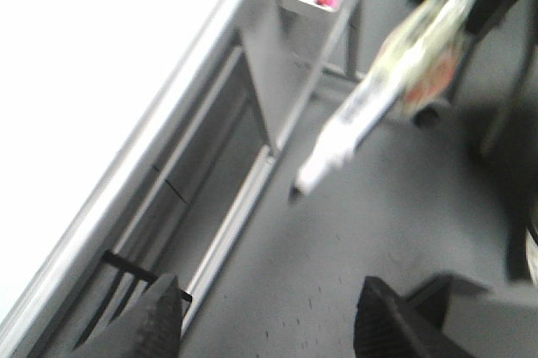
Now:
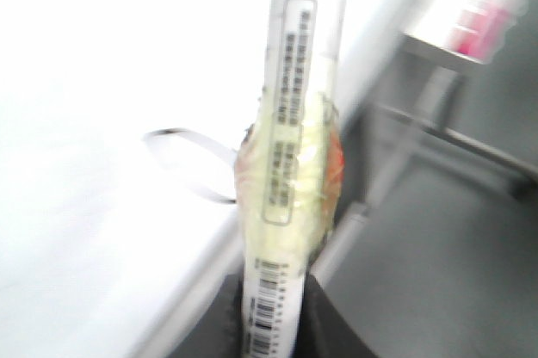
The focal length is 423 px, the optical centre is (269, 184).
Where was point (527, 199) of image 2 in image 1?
[429, 126]
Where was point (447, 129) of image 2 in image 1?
[355, 73]
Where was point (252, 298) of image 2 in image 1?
moved
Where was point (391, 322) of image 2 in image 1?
[322, 250]
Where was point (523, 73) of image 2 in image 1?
hidden
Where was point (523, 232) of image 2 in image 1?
[427, 156]
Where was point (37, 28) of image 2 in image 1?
out of view
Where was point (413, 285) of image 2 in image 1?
[338, 216]
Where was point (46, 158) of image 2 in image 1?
out of view
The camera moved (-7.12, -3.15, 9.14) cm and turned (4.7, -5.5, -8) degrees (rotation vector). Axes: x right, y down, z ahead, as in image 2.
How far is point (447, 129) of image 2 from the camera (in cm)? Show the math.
Match in image 1: (355, 73)
Lens distortion: small
Corrected for the turn = (355, 73) rotated by (-4.7, 5.5, 8) degrees = (409, 123)
Disparity in x = 409 - 447 = -38 px
Pixels from centre = 409 - 269 = 140 px
Depth = (focal length × move right - pixels from centre × move ahead) / disparity = (423 × (-7.12) - 140 × 9.14) / (-38) = (-3011.76 - 1279.6) / (-38) = -4291.36 / (-38) = 112.9 cm
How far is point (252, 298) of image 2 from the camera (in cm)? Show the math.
Match in image 1: it moved, so can't triangulate
Depth by eye ≈ 9.3 cm
